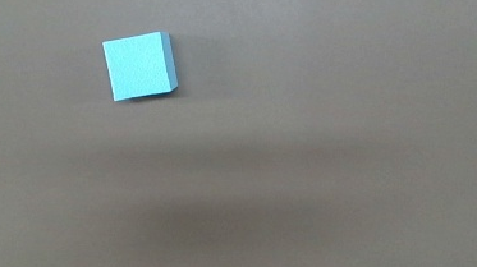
Operator: Looking at the picture, what's the actual width of the blue block at column 141, row 61?
[A] 0.143 meters
[B] 0.065 meters
Robot: B
Operator: how far away is the blue block at column 141, row 61 from the camera in this shot
[A] 0.494 meters
[B] 0.330 meters
Robot: A
